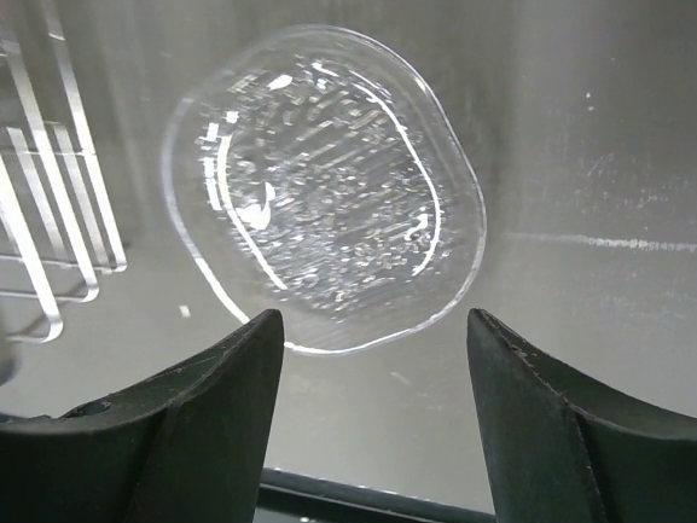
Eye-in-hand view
Left/right offset of the dish rack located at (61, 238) with respect to the end effector? Reply in plain English.
Around 19.5 cm left.
